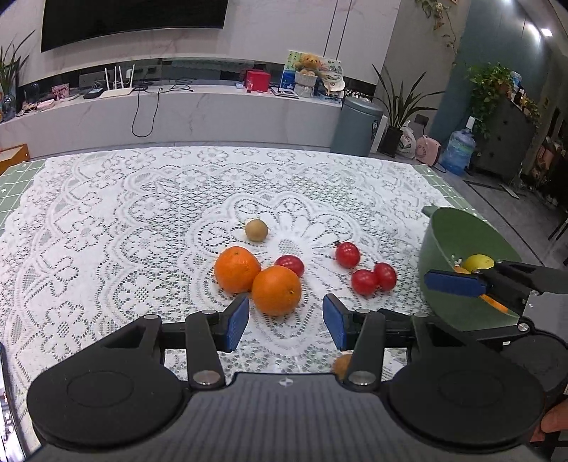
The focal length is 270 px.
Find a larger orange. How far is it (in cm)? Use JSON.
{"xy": [235, 270], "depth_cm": 24.1}
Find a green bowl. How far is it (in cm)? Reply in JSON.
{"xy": [456, 233], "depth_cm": 34.6}
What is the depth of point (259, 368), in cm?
20.7
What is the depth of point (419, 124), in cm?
208.3
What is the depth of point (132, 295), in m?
0.23
